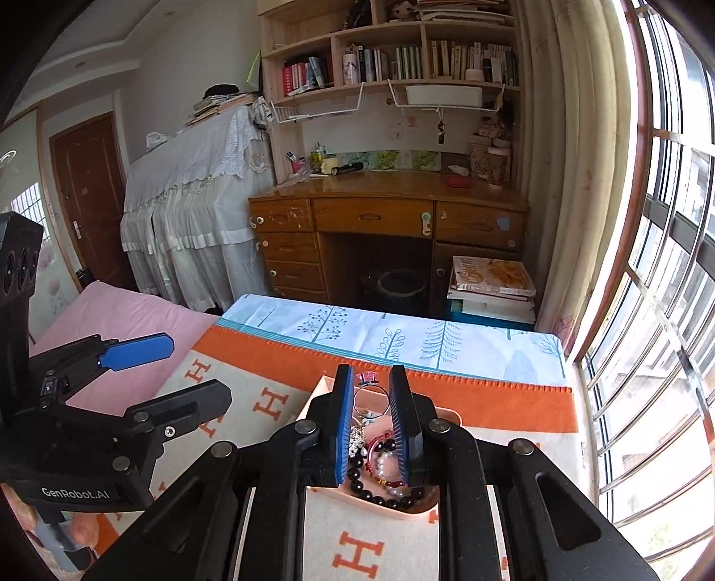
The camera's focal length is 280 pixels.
Let me know the depth of the surface at (314, 297).
Answer:
53.7 inches
The surface at (318, 100) or the surface at (559, 212): which one is nearer the camera?
Answer:
the surface at (559, 212)
Find the depth of the surface at (364, 185).
Answer:
42.5 inches
The surface at (168, 446) vs the surface at (510, 231): is the first one nearer the camera?
Answer:
yes
What distance is the surface at (369, 190) from the camera at?
Answer:
39.6 inches
